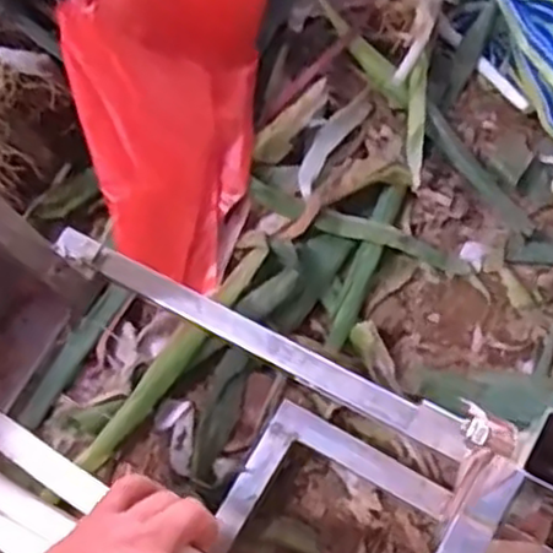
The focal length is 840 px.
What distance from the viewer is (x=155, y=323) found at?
769 millimetres

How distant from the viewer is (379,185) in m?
0.813

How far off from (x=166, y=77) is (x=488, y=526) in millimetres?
469

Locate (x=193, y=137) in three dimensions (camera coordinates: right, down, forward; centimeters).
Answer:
(-7.3, -12.1, 75.7)

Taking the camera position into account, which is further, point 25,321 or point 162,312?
point 162,312

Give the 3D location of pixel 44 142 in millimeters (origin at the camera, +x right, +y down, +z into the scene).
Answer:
(-205, -117, 770)

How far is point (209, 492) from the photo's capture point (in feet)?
2.293

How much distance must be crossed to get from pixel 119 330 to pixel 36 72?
0.760 feet

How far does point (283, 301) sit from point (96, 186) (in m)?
0.196

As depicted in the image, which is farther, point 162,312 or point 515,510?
point 162,312

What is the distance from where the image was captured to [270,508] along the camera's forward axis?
2.370 feet

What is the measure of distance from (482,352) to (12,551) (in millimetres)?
440

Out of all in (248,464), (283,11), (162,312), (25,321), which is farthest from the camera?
(283,11)

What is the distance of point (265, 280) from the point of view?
757 millimetres

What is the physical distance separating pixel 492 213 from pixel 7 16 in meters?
0.478

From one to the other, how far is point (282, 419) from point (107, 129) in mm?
289

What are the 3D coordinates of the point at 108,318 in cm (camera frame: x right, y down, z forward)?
(-15.1, 3.9, 76.9)

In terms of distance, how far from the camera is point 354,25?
875 millimetres

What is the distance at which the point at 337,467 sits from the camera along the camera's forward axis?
73.1 cm

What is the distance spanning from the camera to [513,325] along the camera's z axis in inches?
30.61

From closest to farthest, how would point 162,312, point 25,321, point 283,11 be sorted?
point 25,321
point 162,312
point 283,11

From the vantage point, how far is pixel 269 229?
0.803 meters

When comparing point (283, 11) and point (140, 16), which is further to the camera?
point (283, 11)
